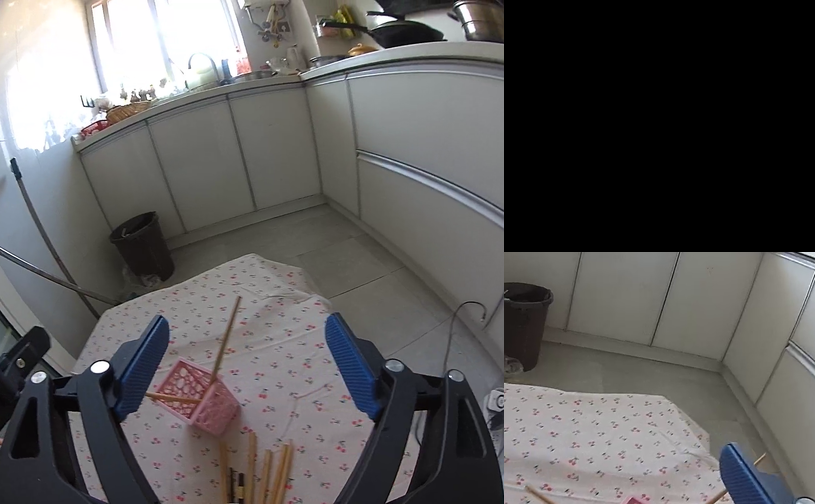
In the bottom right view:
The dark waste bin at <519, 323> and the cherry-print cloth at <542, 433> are 22.5 in apart.
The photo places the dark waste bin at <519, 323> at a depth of 33.9 in.
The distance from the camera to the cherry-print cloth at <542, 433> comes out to 17.5 in.
